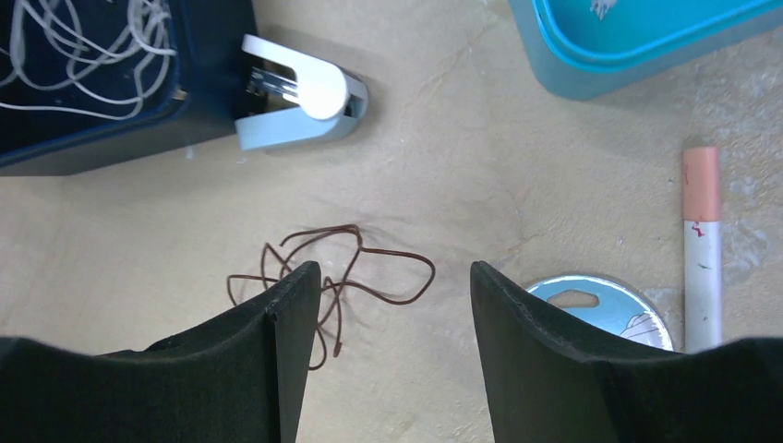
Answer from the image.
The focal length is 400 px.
**Q: how far are the fingertips from the light blue tray at pixel [591, 54]? Tell me briefly.**
Measured from the fingertips, the light blue tray at pixel [591, 54] is 9.6cm away.

